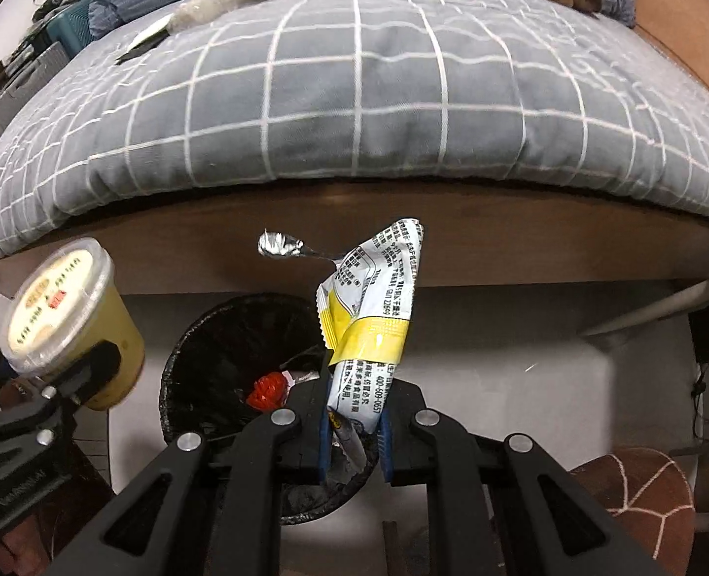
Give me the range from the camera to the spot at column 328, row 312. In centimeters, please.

12.7 cm

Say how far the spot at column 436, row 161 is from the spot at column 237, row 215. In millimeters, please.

156 mm

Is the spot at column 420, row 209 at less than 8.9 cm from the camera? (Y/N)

N

